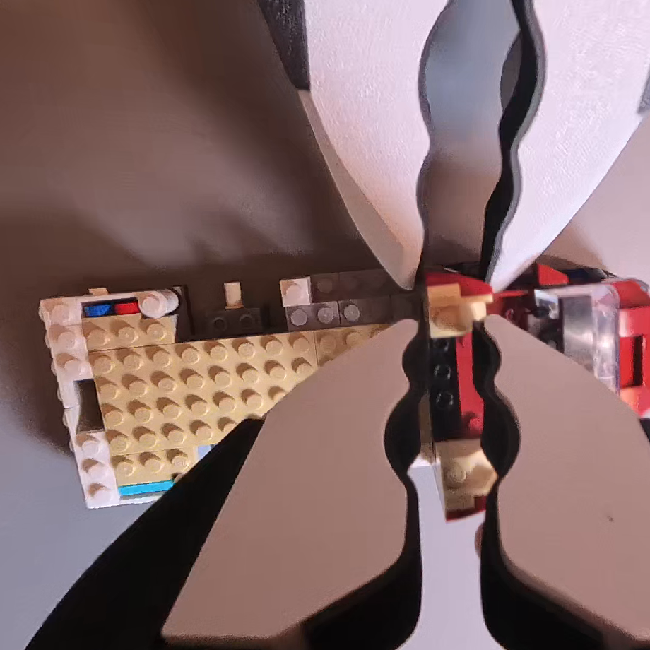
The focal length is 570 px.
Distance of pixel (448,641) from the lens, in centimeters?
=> 21.0 centimeters
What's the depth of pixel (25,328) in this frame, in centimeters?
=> 20.7 centimeters
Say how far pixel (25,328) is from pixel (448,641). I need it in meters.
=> 0.185 meters
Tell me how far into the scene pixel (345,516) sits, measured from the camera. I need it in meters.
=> 0.077 meters
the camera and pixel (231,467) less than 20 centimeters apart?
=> yes
